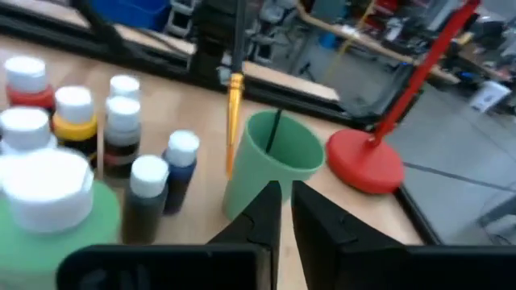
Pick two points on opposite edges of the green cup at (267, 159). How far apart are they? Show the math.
Real size ≈ 12.8 cm
Opposite edges: (223, 204), (303, 124)
Apparent size = √((303 − 223)² + (204 − 124)²) = 113 px
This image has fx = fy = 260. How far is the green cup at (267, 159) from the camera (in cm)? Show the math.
Distance = focal length × real size / apparent size = 260 × 12.8 / 113 = 29.5 cm
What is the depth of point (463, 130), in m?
3.92
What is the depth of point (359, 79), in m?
3.63
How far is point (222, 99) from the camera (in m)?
0.48
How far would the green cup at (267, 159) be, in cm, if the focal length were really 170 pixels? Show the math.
Distance = focal length × real size / apparent size = 170 × 12.8 / 113 = 19.3 cm
